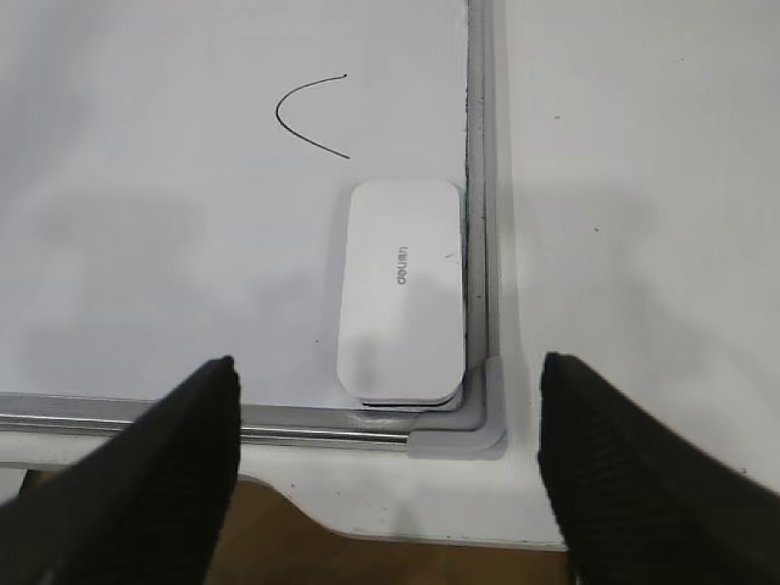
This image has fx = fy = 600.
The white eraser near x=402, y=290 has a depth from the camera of 11.3 inches.
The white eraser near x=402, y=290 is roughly 2.3 inches across.
